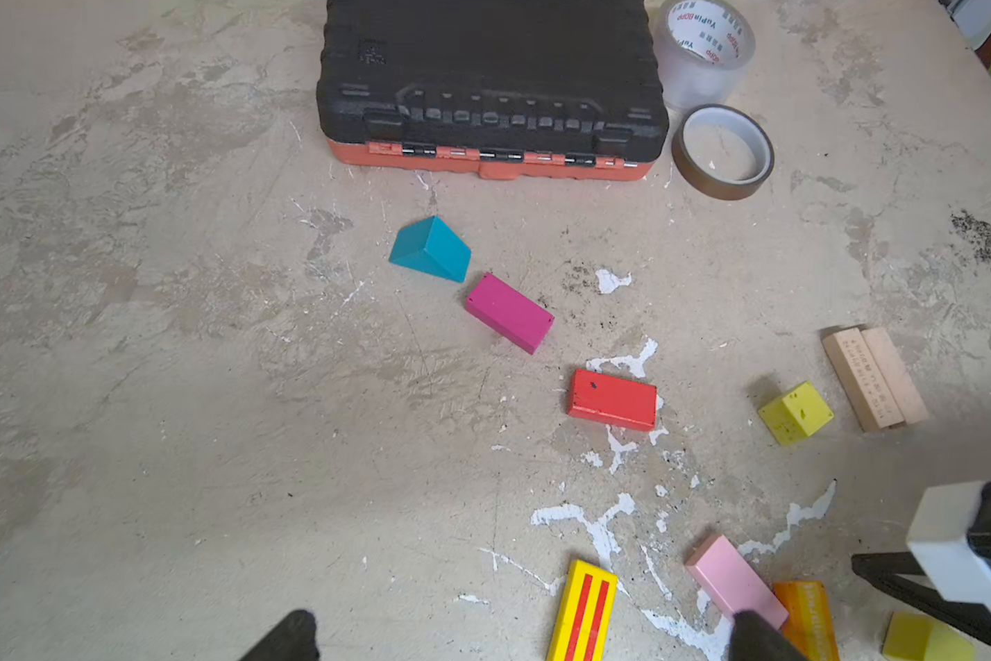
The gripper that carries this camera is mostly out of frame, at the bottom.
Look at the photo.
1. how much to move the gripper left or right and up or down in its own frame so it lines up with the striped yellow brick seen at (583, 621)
right 38 millimetres / down 158 millimetres
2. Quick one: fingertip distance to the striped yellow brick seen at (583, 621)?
204 millimetres
